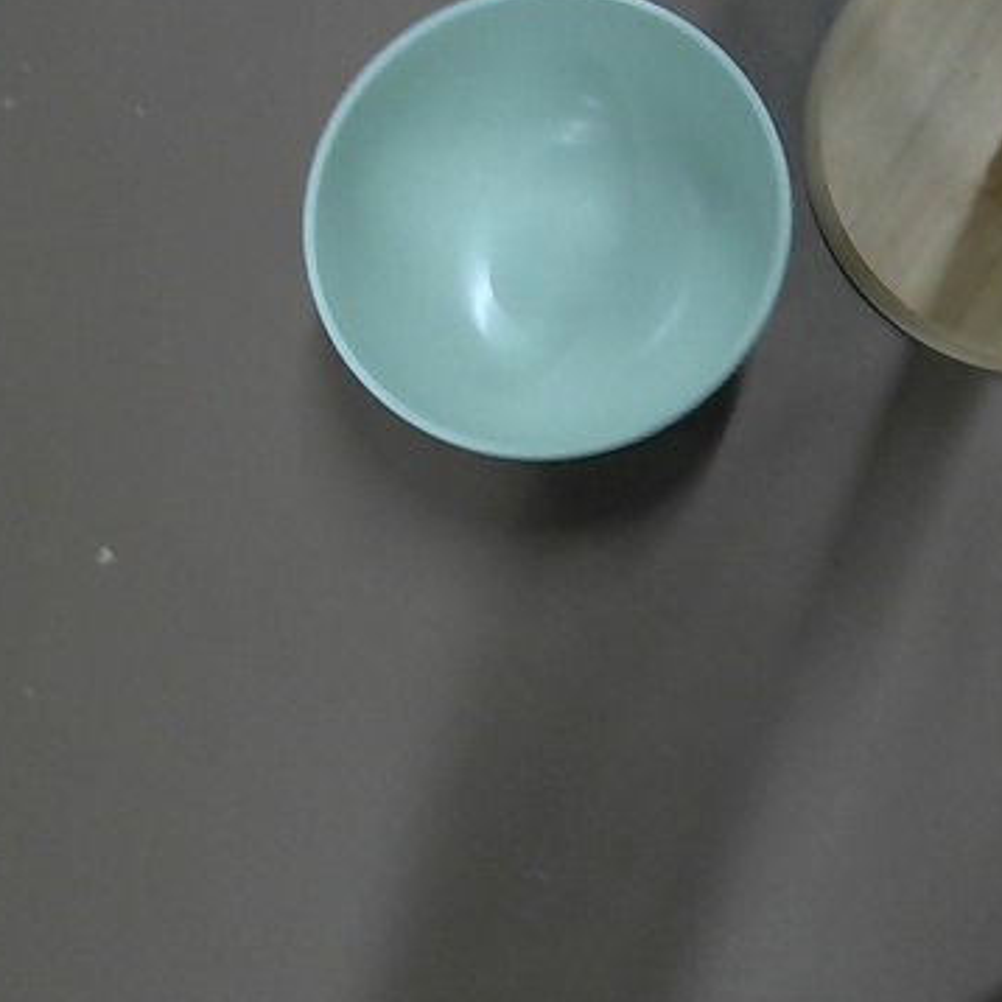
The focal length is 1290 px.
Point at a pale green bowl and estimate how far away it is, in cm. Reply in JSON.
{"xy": [549, 191], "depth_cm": 40.3}
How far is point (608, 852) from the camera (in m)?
0.386
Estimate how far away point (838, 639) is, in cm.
38.8
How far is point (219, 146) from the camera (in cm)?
42.4
